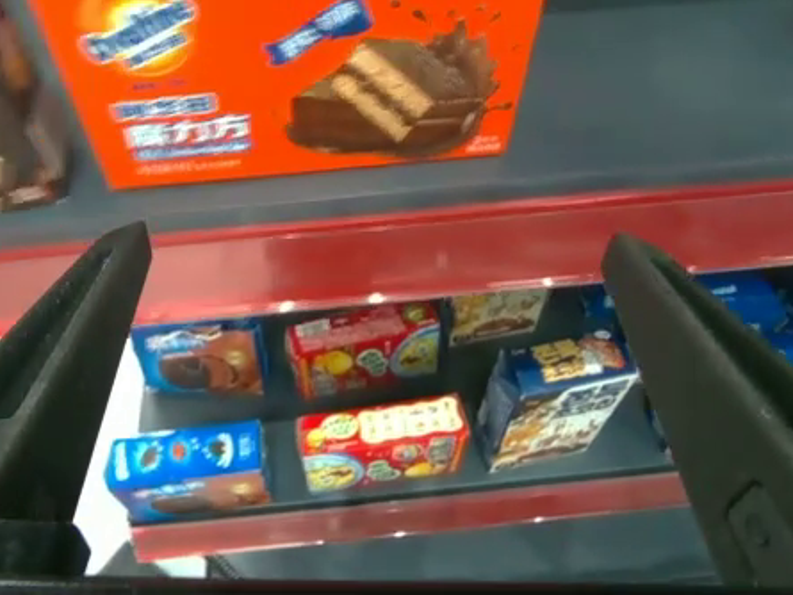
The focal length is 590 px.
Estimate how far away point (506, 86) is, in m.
0.165
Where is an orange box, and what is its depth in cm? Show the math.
Location: (255, 63)
Edges: (61, 71), (524, 71)
Span in the image = 524 − 61 = 463 px
Actual span ≈ 12.2 cm
Distance from the camera = focal length × actual span ÷ span in the image = 590 × 12.2 ÷ 463 = 15.5 cm
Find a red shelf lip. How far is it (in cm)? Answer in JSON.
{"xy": [592, 497], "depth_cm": 46.8}
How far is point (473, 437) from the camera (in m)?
0.475
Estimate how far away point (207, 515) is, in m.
0.458
